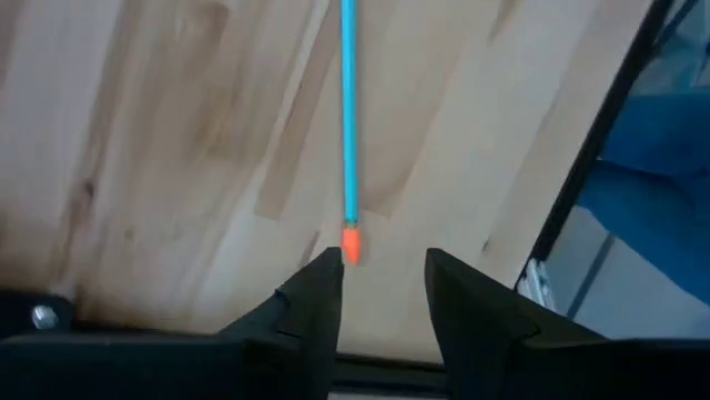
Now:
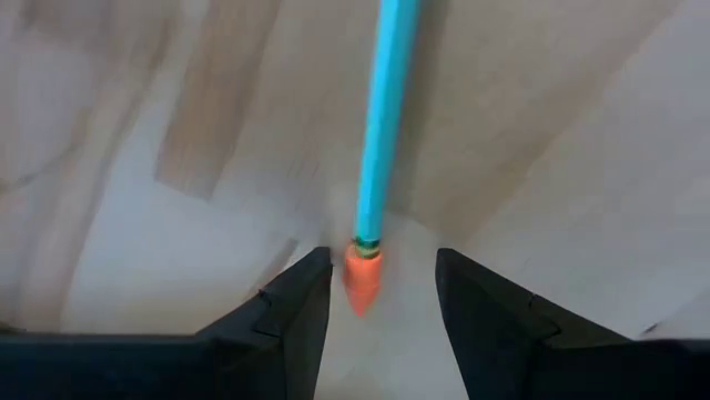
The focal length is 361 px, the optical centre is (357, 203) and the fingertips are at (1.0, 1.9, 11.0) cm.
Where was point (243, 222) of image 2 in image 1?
[293, 228]
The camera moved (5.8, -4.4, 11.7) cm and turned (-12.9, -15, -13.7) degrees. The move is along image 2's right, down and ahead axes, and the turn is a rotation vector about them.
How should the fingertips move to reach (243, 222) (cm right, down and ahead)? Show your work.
In image 1: (293, 228)
Lens distortion: small
With the camera's turn undone = (293, 228) rotated by (12.9, 15, 13.7) degrees = (393, 142)
Shift in x = 393 − 243 = 150 px
Pixels from centre = 393 − 357 = 36 px
Depth = (focal length × move right − pixels from centre × move ahead) ÷ shift = (361 × 5.8 − 36 × 11.7) ÷ 150 = (2093.8 − 421.2) ÷ 150 = 1672.6 ÷ 150 = 11.2 cm
Right of the camera = (x − centre x) × depth ÷ focal length = (243 − 357) × 11.2 ÷ 361 = -3.5 cm
Down from the camera = (y − centre y) × depth ÷ focal length = (222 − 203) × 11.2 ÷ 361 = 0.6 cm
Offset = (right, down, depth) − fingertips = (-3.5, 0.6, 11.2) − (1.0, 1.9, 11.0) = (-4.5, -1.3, 0.2) cm
If I closed now, would that point be between the fingertips? maybe
